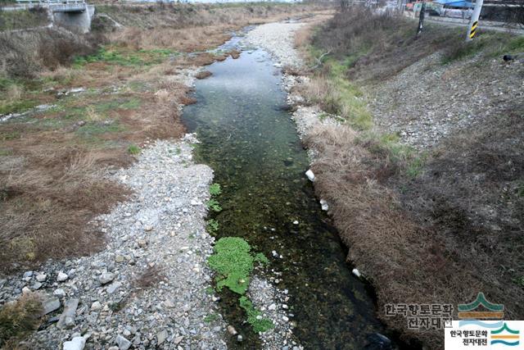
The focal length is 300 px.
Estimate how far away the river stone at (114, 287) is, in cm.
703.3
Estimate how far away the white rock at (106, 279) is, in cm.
716.8
